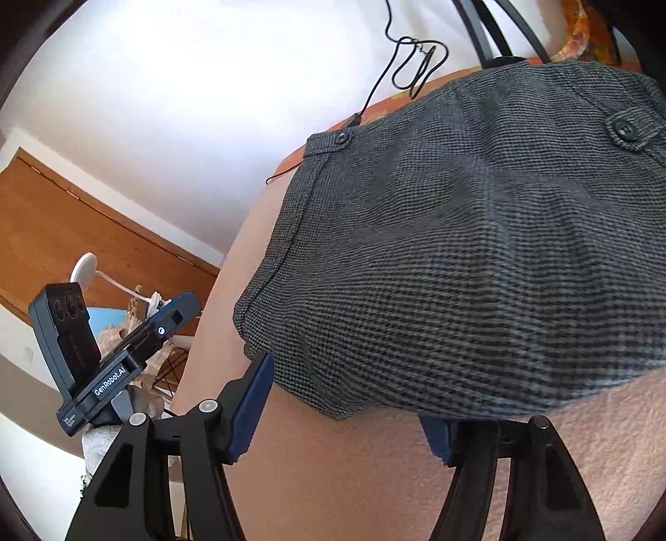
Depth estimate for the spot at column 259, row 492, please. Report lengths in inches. 6
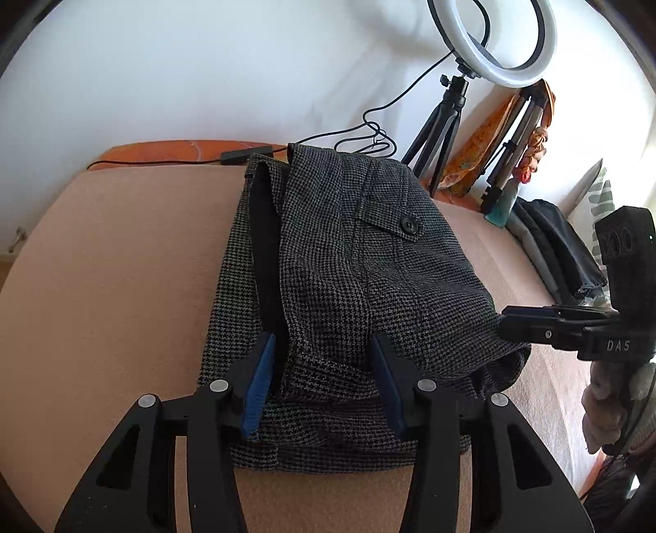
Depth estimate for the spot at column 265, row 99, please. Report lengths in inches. 12
